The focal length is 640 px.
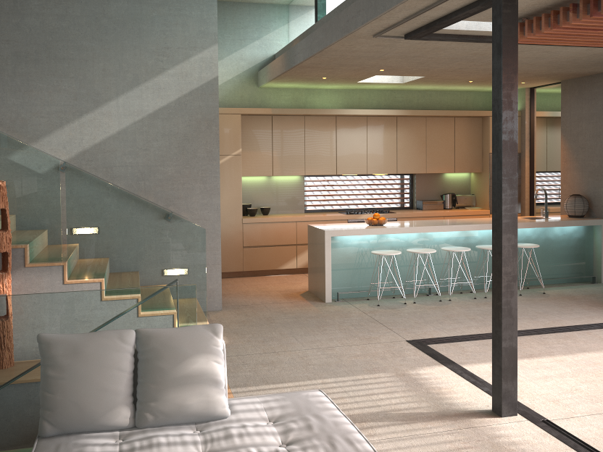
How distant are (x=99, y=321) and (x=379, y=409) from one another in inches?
79.4

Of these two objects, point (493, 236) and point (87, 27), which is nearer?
point (493, 236)

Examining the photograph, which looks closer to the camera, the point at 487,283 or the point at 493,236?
the point at 493,236

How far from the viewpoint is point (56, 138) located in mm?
7020

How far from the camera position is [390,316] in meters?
7.26

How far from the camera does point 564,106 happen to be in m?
9.66

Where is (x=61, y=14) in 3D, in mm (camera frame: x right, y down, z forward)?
(-2637, -2325, 6902)

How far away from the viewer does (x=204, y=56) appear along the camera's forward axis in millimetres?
7339

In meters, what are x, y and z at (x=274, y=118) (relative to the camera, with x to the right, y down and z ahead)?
(-0.42, -1.68, 9.91)

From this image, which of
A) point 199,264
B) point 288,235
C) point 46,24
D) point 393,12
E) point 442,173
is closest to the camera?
point 393,12

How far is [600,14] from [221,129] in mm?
6029

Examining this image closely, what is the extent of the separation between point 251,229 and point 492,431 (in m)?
6.03

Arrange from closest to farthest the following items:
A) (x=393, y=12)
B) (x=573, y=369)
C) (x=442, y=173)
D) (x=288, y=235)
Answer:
(x=393, y=12), (x=573, y=369), (x=288, y=235), (x=442, y=173)

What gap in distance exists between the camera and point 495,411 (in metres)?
4.51

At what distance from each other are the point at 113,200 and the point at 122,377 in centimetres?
292

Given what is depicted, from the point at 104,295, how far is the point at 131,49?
13.3 feet

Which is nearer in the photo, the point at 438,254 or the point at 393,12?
the point at 393,12

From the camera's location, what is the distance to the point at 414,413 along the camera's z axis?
453cm

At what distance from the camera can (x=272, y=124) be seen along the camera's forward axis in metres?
9.92

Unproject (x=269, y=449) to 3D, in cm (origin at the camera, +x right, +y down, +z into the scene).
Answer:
(-15, 105, 308)

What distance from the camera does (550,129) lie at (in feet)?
36.7

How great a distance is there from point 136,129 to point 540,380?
4884 millimetres

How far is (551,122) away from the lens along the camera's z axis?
36.7 feet
